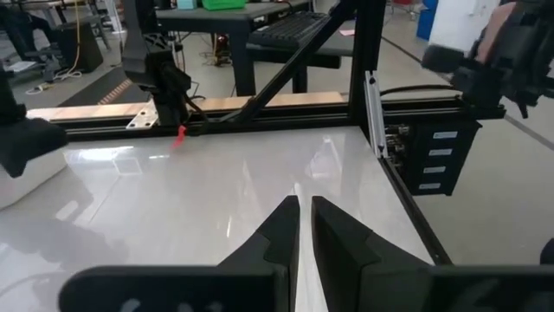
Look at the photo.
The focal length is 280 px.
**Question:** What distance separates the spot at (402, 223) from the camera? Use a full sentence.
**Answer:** The camera sees the spot at (402, 223) at a depth of 346 mm.

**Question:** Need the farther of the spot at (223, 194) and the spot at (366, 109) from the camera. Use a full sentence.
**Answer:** Measured from the camera, the farther of the spot at (223, 194) and the spot at (366, 109) is the spot at (366, 109).

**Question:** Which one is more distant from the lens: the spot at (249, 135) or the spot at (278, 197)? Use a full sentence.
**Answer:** Of the spot at (249, 135) and the spot at (278, 197), the one with the larger depth is the spot at (249, 135).

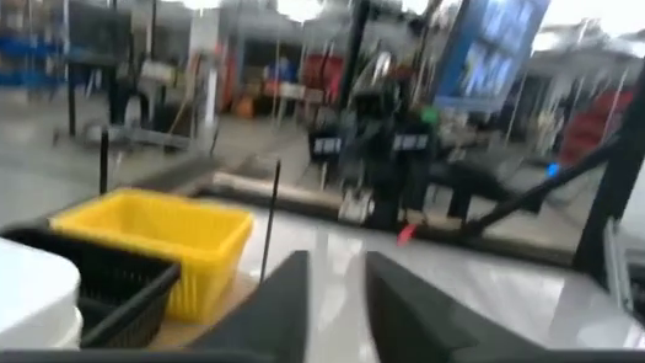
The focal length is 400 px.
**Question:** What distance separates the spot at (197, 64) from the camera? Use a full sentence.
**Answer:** The camera sees the spot at (197, 64) at a depth of 3646 mm.

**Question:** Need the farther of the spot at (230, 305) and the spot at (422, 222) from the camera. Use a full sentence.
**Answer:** Measured from the camera, the farther of the spot at (230, 305) and the spot at (422, 222) is the spot at (422, 222).

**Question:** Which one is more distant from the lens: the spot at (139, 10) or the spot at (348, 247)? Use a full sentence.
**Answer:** Of the spot at (139, 10) and the spot at (348, 247), the one with the larger depth is the spot at (139, 10).

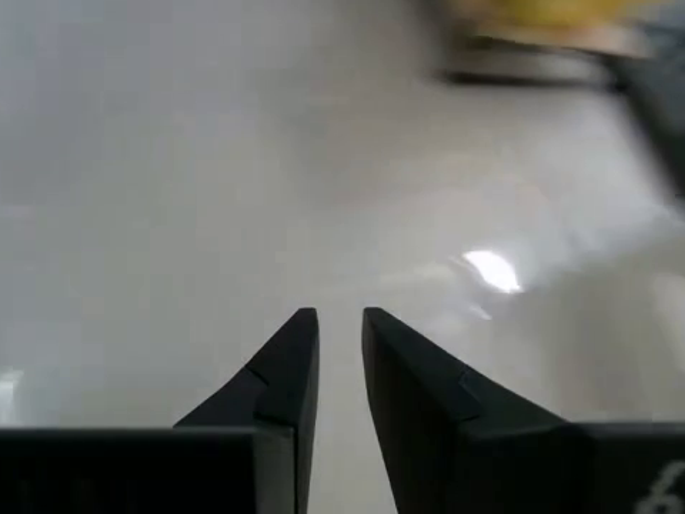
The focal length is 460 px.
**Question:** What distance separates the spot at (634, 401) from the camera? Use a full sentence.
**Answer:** The camera sees the spot at (634, 401) at a depth of 329 mm.

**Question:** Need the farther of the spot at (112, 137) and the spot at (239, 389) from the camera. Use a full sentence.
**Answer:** Measured from the camera, the farther of the spot at (112, 137) and the spot at (239, 389) is the spot at (112, 137).

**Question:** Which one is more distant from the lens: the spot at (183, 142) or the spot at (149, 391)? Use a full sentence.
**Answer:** Of the spot at (183, 142) and the spot at (149, 391), the one with the larger depth is the spot at (183, 142).

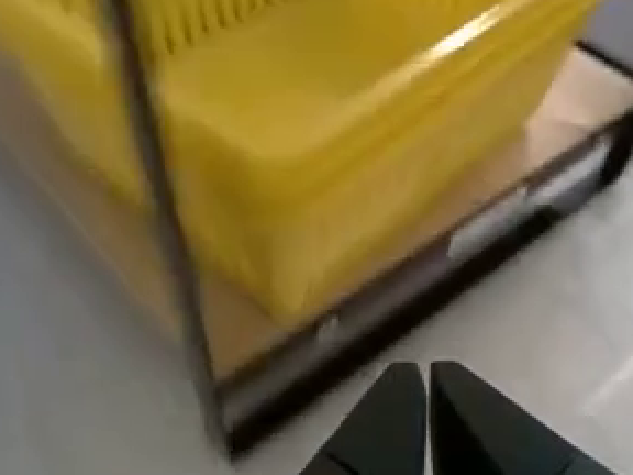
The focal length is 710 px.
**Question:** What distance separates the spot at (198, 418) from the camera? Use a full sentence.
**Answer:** The camera sees the spot at (198, 418) at a depth of 228 mm.

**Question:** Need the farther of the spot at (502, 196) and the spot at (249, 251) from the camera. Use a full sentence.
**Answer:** Measured from the camera, the farther of the spot at (502, 196) and the spot at (249, 251) is the spot at (502, 196).

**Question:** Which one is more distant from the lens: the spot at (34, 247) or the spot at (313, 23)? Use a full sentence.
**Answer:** Of the spot at (34, 247) and the spot at (313, 23), the one with the larger depth is the spot at (313, 23).

